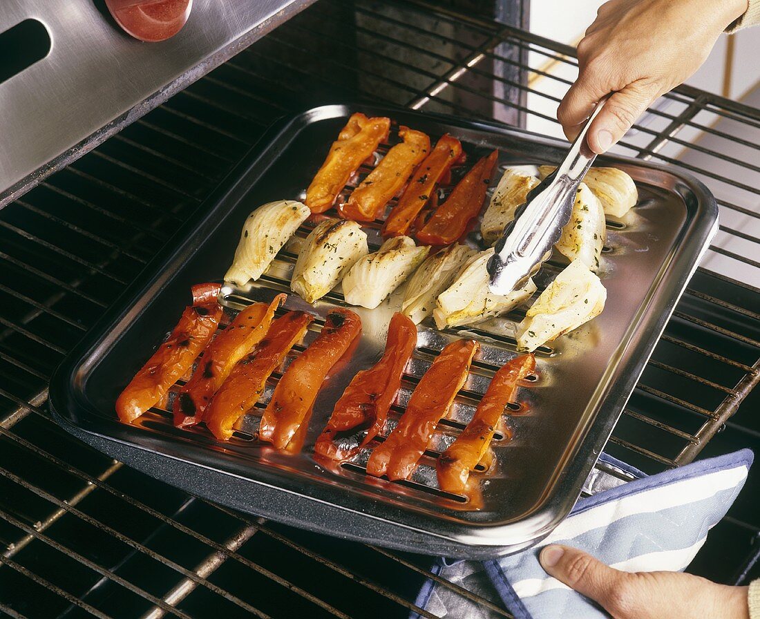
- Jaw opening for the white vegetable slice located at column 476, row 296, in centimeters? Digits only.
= 4.3
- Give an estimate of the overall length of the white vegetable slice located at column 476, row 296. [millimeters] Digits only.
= 76
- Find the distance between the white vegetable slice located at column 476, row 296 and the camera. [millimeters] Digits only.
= 916
